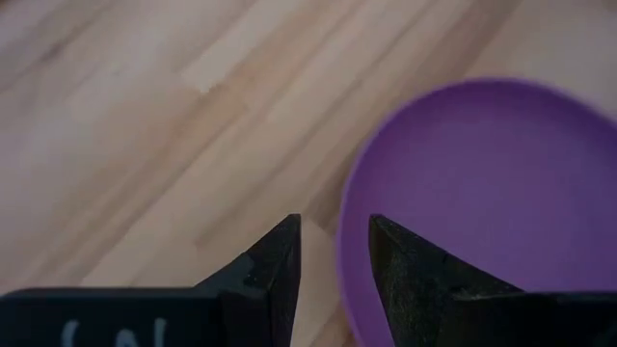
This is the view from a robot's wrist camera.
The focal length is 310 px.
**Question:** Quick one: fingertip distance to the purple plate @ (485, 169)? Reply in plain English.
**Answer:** The distance from the fingertips to the purple plate @ (485, 169) is 12.8cm.

